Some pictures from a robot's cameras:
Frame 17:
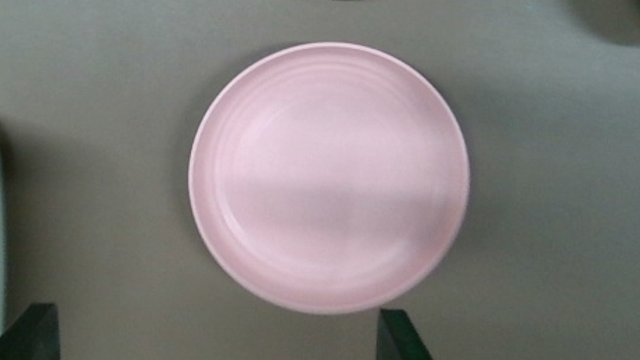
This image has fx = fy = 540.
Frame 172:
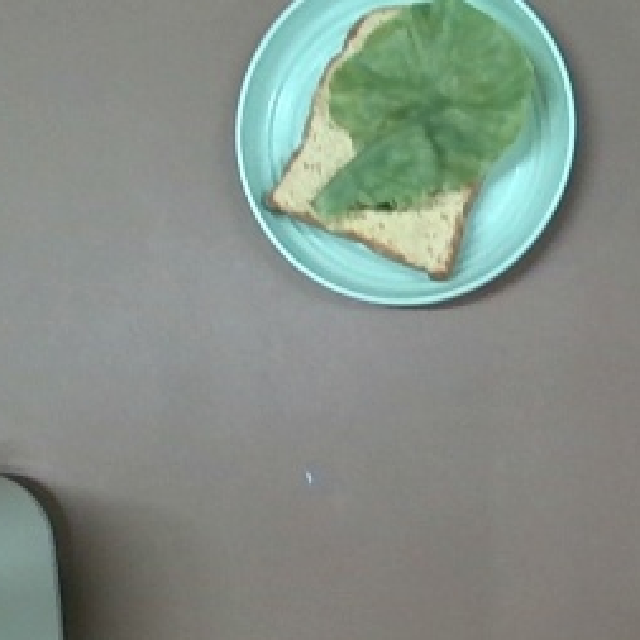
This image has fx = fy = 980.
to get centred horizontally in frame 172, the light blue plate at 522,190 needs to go left.
